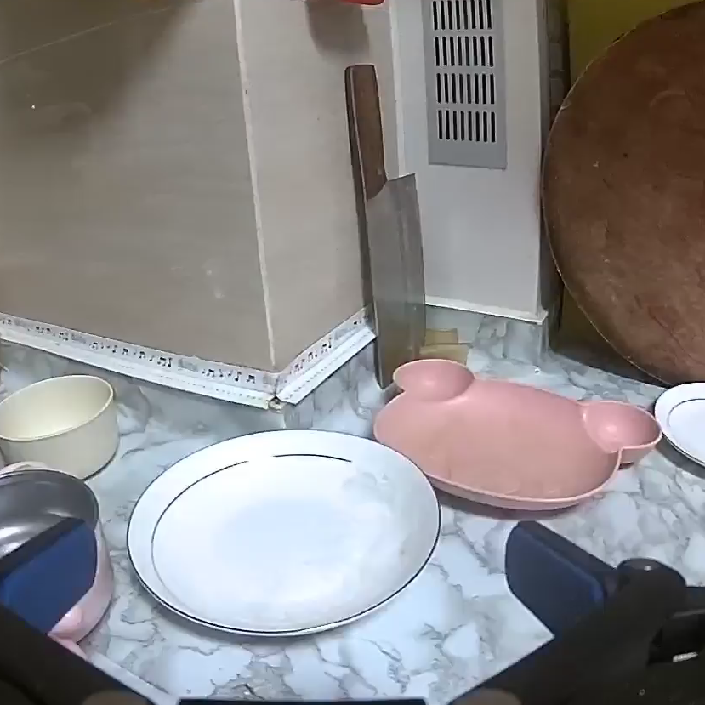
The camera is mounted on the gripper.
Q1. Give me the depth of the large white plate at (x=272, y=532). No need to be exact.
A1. Around 42 cm

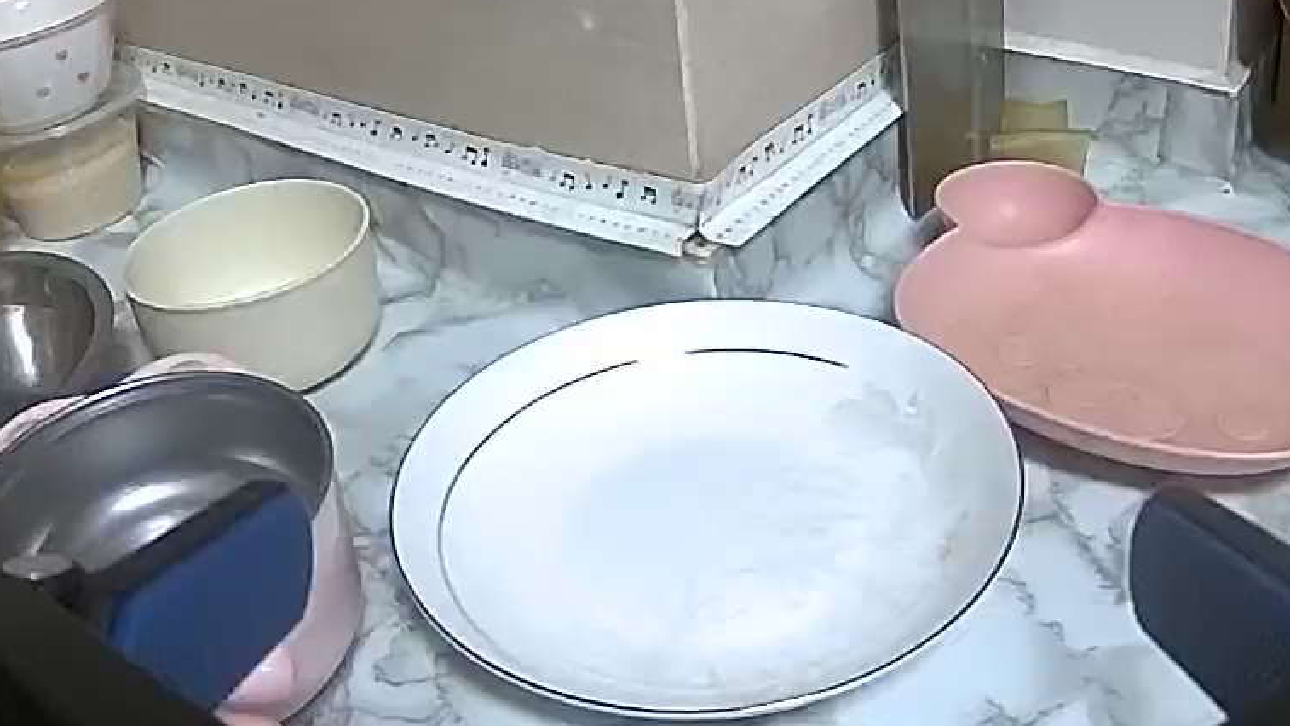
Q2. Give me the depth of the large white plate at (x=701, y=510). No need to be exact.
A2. Around 42 cm

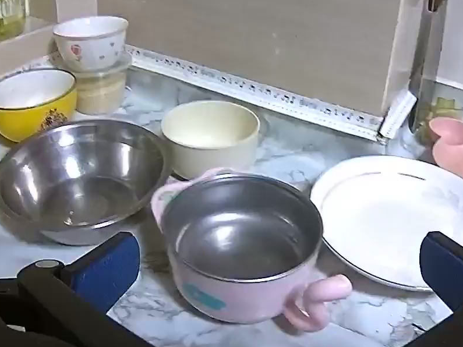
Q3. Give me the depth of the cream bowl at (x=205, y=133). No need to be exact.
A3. Around 54 cm

